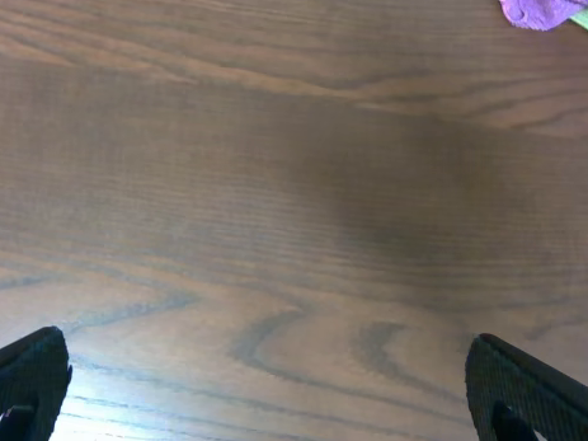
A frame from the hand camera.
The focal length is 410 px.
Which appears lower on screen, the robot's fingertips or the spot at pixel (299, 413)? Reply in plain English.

The spot at pixel (299, 413) is lower in the photo.

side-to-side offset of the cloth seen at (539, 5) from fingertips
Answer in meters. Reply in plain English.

Compared with the fingertips, the cloth seen at (539, 5) sits off to the side by 0.254 m to the right.

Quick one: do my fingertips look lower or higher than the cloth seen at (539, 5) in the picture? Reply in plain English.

The fingertips are lower in the picture.

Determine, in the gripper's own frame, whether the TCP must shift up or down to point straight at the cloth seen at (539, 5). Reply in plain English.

To aim directly at the cloth seen at (539, 5), the end effector must shift, in its own frame, up.

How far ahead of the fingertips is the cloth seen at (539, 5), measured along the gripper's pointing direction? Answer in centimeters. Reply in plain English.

Along the gripper's pointing direction, the cloth seen at (539, 5) lies ahead of the fingertips by 35.4 cm.

